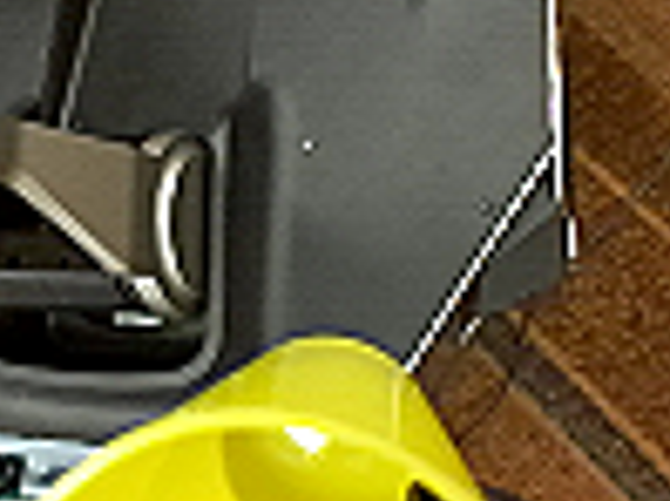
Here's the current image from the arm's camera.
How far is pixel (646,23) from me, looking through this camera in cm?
65.1 centimeters.
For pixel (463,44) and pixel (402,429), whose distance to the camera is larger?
Pixel (463,44).
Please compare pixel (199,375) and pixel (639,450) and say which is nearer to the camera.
Pixel (199,375).
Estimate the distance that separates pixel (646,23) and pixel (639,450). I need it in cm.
46.3 centimeters.
